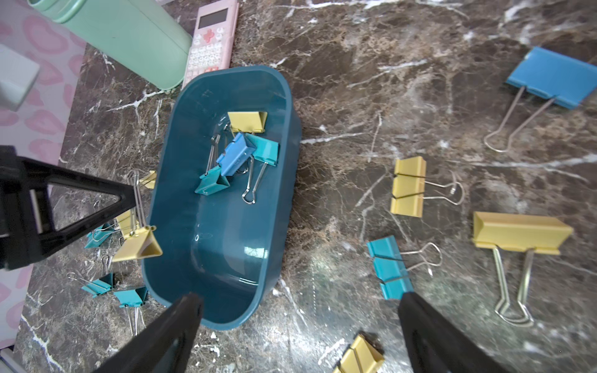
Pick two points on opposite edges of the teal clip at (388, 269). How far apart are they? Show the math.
Actual span ≈ 2.7 cm
Edge pixels: (376, 273), (404, 264)
Span in pixels = √((404 − 376)² + (273 − 264)²) = 29 px
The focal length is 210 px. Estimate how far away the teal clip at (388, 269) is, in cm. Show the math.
Depth = focal length × actual span ÷ span in pixels = 210 × 2.7 ÷ 29 = 19.6 cm
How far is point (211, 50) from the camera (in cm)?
32.3
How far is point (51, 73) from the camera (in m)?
0.50
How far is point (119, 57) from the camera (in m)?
0.31
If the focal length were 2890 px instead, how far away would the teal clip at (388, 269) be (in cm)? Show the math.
Depth = focal length × actual span ÷ span in pixels = 2890 × 2.7 ÷ 29 = 269.1 cm
